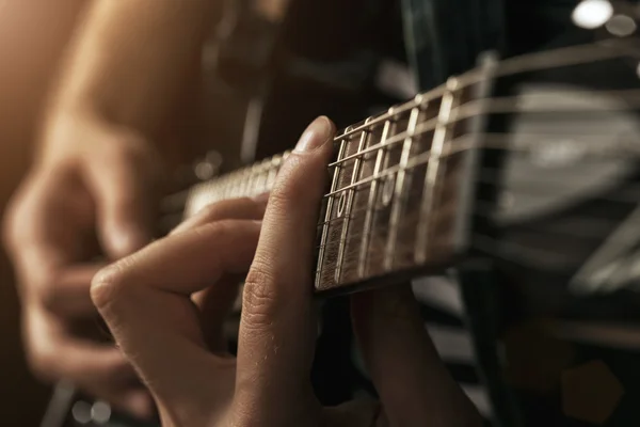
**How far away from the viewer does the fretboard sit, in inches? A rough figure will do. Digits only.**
15

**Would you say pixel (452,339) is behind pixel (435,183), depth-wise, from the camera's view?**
Yes

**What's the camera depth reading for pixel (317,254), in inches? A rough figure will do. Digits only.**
16

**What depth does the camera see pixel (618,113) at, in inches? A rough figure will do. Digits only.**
16

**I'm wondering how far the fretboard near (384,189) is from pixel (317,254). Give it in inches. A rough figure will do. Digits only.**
2

